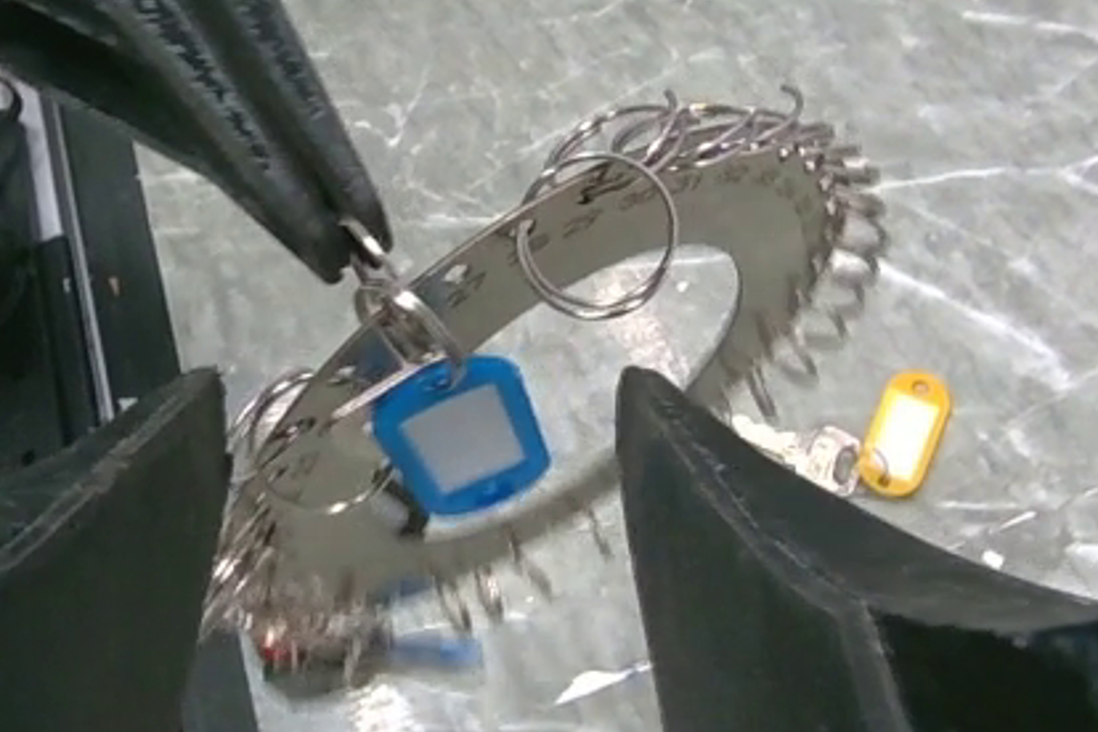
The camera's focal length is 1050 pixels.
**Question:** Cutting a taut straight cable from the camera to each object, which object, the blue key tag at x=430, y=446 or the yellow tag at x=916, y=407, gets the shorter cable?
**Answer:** The blue key tag

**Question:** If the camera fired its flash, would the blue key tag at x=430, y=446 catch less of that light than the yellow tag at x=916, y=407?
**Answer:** No

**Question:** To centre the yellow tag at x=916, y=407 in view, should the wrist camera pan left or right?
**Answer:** Right

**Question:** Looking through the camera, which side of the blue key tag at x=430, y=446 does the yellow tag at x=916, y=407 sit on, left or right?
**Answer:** Right

